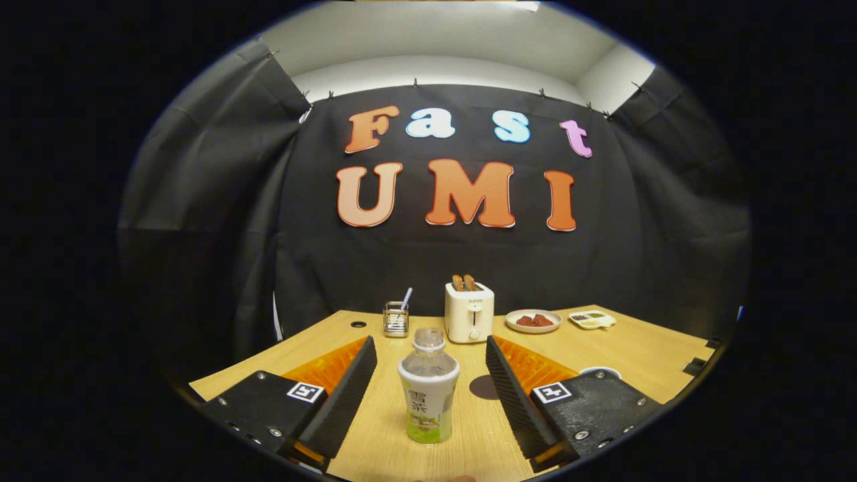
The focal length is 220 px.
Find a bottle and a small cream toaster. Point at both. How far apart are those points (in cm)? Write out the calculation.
Bottle: pixel (430, 414), depth: about 17.4 cm
Small cream toaster: pixel (469, 306), depth: about 51.5 cm
Difference in the image plane: about 10.0 cm
Depth difference = 51.5 - 17.4 = 34.1 cm
Total distance = sqrt(difference in the image plane^2 + depth difference^2) = sqrt(10.0^2 + 34.1^2) = 35.5 cm
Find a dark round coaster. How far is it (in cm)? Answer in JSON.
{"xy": [483, 390], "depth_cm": 27.3}
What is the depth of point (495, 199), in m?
0.812
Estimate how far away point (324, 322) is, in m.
0.611
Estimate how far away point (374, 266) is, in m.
0.832
